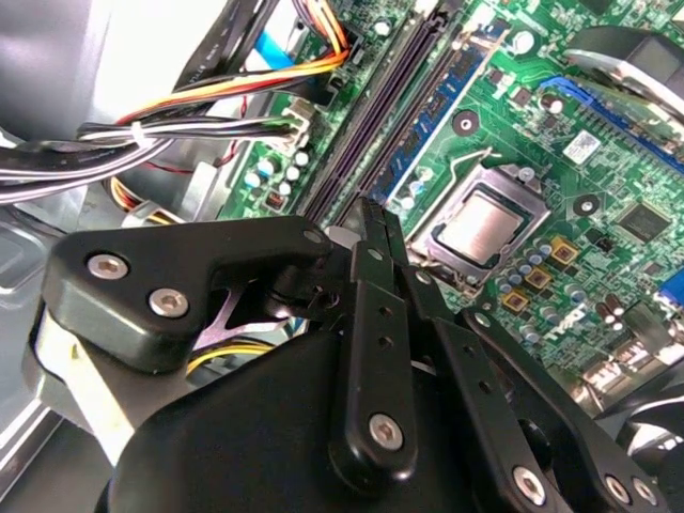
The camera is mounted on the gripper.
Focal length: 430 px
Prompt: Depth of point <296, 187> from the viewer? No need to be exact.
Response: Somewhere near 21 centimeters.

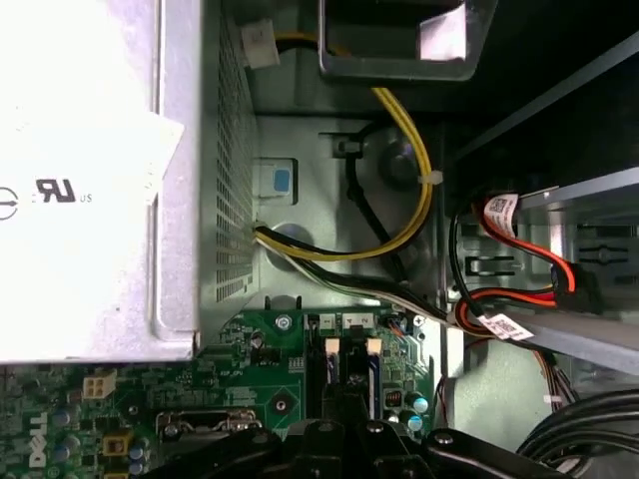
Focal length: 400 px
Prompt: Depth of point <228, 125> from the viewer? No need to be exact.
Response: Somewhere near 11 centimeters.

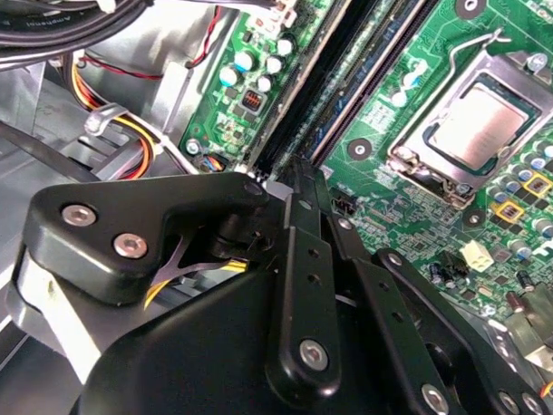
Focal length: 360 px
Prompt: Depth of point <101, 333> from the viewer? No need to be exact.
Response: Somewhere near 7 centimeters.

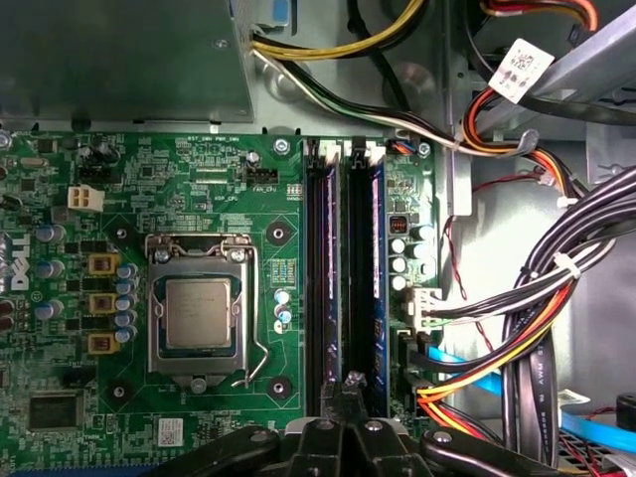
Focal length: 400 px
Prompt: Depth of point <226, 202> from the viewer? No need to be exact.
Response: Somewhere near 19 centimeters.

